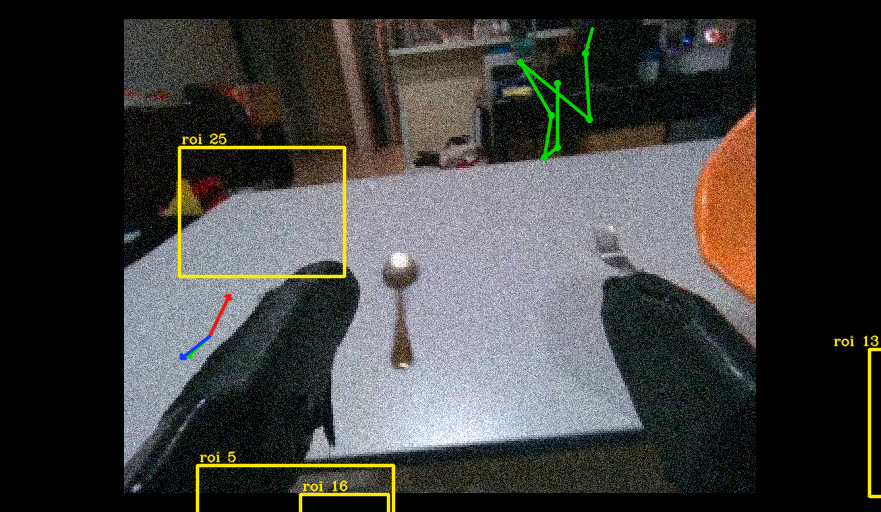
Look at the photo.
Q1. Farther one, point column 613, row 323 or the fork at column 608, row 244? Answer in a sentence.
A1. Comparing point column 613, row 323 with the fork at column 608, row 244, the object at greater depth is the fork at column 608, row 244.

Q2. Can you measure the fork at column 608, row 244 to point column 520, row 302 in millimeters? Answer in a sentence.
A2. A string stretched from the fork at column 608, row 244 to point column 520, row 302 would measure 156mm.

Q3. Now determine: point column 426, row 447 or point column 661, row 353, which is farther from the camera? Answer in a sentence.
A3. Given point column 426, row 447 and point column 661, row 353, the farther one from the lens is point column 426, row 447.

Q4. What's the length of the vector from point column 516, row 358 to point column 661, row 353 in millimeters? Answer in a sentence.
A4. A string stretched from point column 516, row 358 to point column 661, row 353 would measure 265mm.

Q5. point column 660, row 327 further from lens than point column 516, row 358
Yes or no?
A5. no

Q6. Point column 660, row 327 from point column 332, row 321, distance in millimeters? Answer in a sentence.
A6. The estimated distance from point column 332, row 321 to point column 660, row 327 is 66mm.

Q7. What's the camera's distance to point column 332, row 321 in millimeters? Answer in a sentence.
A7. From the viewpoint of this photo, point column 332, row 321 is 84mm away.

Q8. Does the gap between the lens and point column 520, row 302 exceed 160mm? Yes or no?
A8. yes

